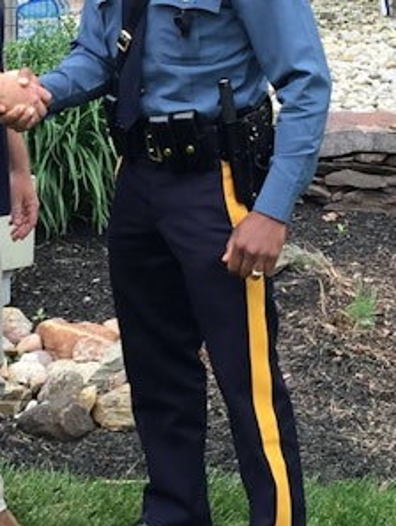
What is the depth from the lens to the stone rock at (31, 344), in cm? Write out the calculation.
Opposite edges: (15, 348), (43, 342)
Real size across the view: about 9.3 cm
Size in the image = sqrt((43 - 15)^2 + (348 - 342)^2) = 29 px
Focal length: about 1290 px
Depth = focal length * real size / size in the image = 1290 * 9.3 / 29 = 413.7 cm
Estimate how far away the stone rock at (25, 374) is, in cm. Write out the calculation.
Opposite edges: (8, 372), (47, 372)
Real size across the view: about 12.0 cm
Size in the image = 47 - 8 = 39 px
Depth = focal length * real size / size in the image = 1290 * 12.0 / 39 = 396.9 cm
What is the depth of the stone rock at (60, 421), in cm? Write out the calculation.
Opposite edges: (16, 424), (93, 419)
Real size across the view: about 22.2 cm
Size in the image = sqrt((93 - 16)^2 + (424 - 419)^2) = 77 px
Depth = focal length * real size / size in the image = 1290 * 22.2 / 77 = 371.9 cm
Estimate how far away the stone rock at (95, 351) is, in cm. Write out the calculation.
Opposite edges: (75, 347), (118, 347)
Real size across the view: about 14.2 cm
Size in the image = 118 - 75 = 43 px
Depth = focal length * real size / size in the image = 1290 * 14.2 / 43 = 426.0 cm
